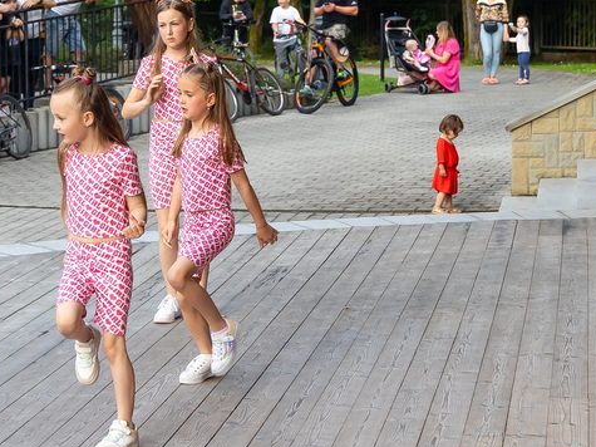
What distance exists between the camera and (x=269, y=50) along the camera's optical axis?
36252mm

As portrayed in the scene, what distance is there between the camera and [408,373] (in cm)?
646

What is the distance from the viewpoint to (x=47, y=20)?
17130 mm

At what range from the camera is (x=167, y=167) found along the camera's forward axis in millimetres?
7126

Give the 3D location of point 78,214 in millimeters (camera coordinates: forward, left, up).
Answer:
(5363, 779, 33)

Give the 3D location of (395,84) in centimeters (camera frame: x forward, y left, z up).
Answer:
(2449, -157, 223)

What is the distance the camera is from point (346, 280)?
28.5 ft

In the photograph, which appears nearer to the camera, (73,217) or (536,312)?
(73,217)

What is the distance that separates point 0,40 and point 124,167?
11690mm

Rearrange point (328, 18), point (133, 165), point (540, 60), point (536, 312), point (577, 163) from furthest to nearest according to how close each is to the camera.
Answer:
point (540, 60) > point (328, 18) > point (577, 163) > point (536, 312) > point (133, 165)

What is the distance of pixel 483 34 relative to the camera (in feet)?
85.3

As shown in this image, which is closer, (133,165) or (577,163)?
(133,165)

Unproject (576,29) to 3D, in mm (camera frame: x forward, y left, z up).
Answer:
(33871, -6148, 4291)

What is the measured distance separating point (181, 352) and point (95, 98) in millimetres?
2011

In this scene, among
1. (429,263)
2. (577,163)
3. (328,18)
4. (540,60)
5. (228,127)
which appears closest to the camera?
(228,127)

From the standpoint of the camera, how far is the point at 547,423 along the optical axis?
5.63 m

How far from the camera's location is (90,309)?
27.5ft

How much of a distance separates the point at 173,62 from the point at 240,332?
134 centimetres

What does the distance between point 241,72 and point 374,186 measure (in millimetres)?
6664

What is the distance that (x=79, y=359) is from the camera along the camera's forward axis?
5.60 meters

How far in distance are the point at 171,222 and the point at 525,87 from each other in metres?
18.7

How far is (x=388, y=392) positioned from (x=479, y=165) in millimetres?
9150
